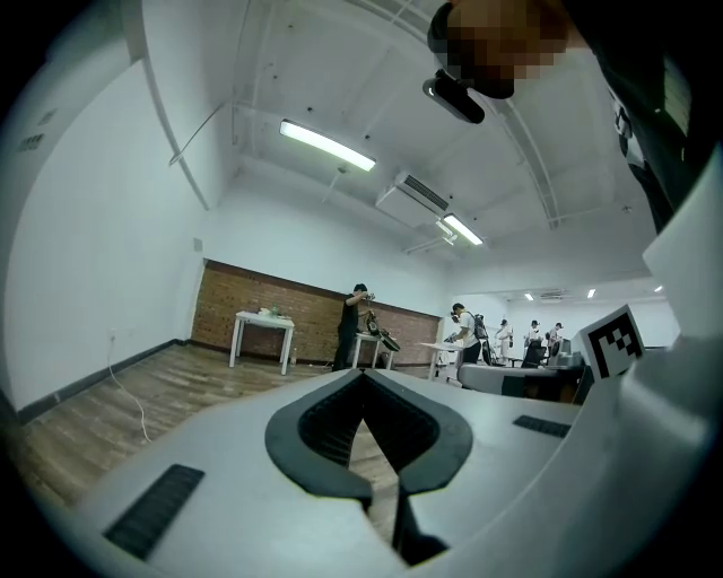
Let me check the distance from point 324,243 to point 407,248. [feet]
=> 6.5ft
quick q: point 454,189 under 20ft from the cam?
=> yes
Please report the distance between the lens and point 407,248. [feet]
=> 12.9ft
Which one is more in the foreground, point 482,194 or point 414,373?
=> point 482,194
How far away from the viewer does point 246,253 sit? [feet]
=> 8.1ft
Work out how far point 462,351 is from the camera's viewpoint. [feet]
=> 8.4ft
